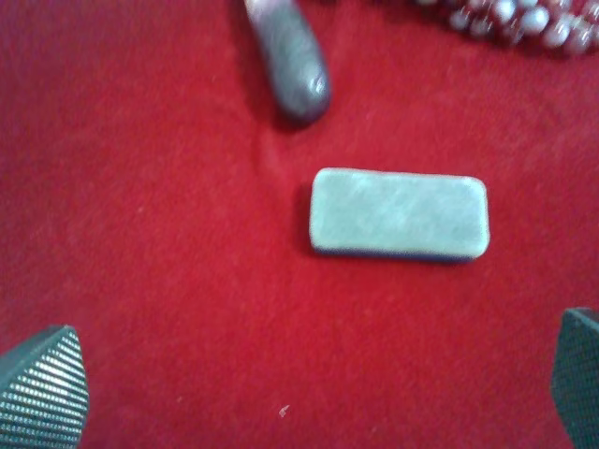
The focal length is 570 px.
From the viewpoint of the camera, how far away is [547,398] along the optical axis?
0.359 meters

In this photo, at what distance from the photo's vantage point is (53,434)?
0.105m

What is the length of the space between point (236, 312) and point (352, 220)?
9.9cm

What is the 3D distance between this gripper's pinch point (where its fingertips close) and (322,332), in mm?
259

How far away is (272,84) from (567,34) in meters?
0.217

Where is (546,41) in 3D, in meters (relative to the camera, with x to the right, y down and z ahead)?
(0.180, -0.136, 0.426)

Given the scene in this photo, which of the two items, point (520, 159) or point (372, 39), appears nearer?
point (520, 159)

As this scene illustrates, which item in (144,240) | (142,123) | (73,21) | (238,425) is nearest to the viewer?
(238,425)

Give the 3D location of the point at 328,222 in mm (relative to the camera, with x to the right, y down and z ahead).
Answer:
(17, -2, 372)

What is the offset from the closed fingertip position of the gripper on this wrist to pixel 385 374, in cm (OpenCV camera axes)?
(4.9, 6.7, 24.6)

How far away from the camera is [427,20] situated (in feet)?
1.481

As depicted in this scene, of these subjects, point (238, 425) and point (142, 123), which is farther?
point (142, 123)

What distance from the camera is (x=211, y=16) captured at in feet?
1.502

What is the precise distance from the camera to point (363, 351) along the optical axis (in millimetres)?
371

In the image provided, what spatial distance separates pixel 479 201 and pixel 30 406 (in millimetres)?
324

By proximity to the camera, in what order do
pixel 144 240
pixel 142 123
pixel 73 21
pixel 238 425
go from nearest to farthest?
pixel 238 425
pixel 144 240
pixel 142 123
pixel 73 21

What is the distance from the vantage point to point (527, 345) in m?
0.369

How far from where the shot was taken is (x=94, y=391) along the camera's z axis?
368mm

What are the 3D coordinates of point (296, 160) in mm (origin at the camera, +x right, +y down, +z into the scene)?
(-5, -48, 416)

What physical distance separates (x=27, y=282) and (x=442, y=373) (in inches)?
11.13

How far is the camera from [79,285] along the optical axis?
390 millimetres

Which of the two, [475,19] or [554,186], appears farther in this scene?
[475,19]

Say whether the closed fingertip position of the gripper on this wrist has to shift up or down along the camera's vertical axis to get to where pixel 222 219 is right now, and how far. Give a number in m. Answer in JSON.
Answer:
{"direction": "up", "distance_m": 0.033}

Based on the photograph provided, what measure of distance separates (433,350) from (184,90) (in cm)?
26.2

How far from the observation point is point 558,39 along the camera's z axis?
0.420 metres

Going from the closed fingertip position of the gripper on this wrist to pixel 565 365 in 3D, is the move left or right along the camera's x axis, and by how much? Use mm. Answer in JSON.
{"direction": "right", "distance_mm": 50}

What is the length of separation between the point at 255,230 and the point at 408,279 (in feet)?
0.363
